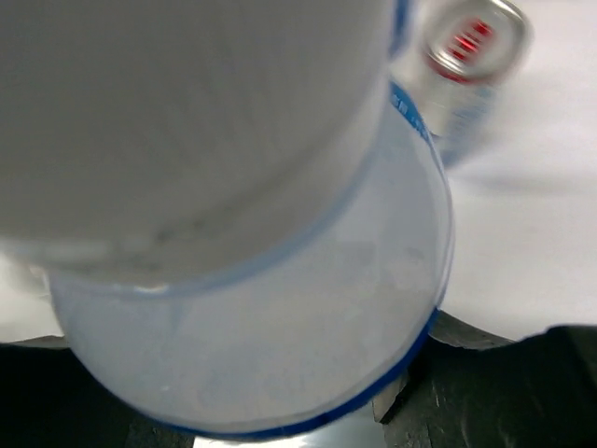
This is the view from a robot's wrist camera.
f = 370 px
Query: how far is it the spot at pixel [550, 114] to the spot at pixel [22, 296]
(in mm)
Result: approximately 523 millimeters
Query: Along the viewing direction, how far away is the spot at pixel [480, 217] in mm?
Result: approximately 302 millimeters
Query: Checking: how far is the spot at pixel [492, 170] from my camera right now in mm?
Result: approximately 309 millimeters
